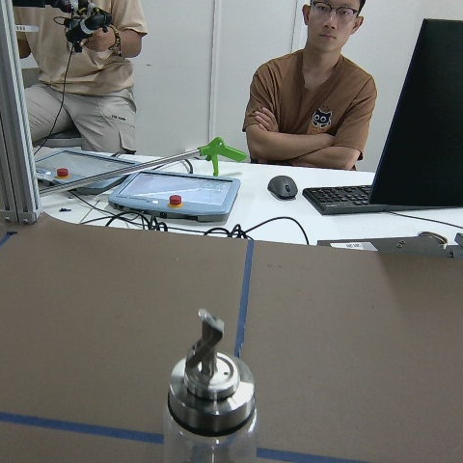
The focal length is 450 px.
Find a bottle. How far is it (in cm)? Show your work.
Position in the image: (210, 410)
Edge pixels: (170, 386), (254, 386)
Size in the image = 254 - 170 = 84 px
Actual size ~ 5.0 cm
Distance from the camera = focal length * actual size / size in the image = 450 * 5.0 / 84 = 26.8 cm
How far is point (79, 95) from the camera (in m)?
1.701
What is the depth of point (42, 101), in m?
1.656
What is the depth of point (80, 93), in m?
1.698
